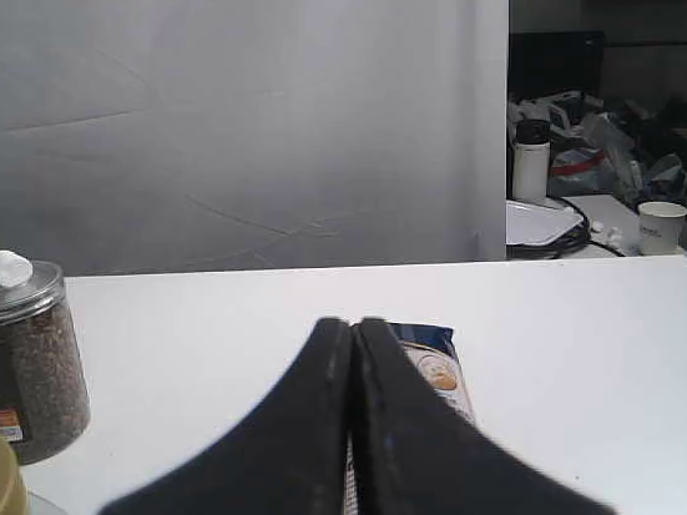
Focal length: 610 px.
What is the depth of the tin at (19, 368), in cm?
42.3
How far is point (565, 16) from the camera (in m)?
3.12
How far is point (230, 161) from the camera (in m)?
0.92
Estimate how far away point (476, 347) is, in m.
0.54
